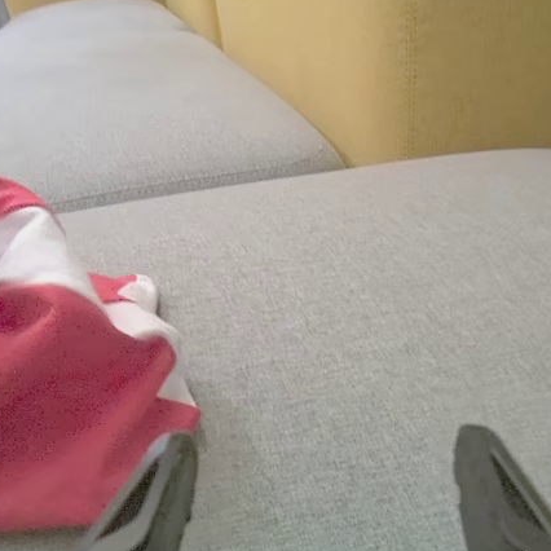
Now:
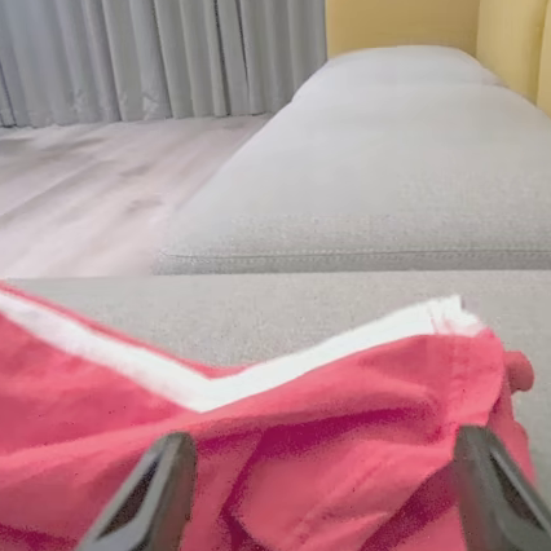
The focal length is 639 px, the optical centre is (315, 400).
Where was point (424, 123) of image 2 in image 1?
[101, 72]
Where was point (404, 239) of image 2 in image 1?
[82, 184]
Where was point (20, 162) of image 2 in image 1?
out of view
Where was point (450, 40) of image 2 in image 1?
out of view
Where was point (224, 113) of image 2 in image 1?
out of view
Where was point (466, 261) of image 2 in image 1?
[148, 196]
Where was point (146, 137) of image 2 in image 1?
out of view
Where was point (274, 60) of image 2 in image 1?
out of view
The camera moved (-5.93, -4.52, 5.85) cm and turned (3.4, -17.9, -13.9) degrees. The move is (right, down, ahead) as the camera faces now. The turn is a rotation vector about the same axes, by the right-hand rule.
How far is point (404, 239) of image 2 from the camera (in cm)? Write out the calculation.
In image 1: (82, 184)
Lens distortion: small
Corrected for the turn = (82, 184) rotated by (-3.4, 17.9, 13.9) degrees = (341, 212)
Disparity in x = 341 − 404 = -63 px
Pixels from centre = 341 − 315 = 26 px
Depth = (focal length × move right − pixels from centre × move ahead) / disparity = (639 × (-5.93) − 26 × 5.85) / (-63) = (-3789.27 − 152.1) / (-63) = -3941.37 / (-63) = 62.6 cm
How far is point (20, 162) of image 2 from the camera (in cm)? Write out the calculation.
In image 1: out of view, so can't triangulate
Estimated depth ≈ 282.7 cm
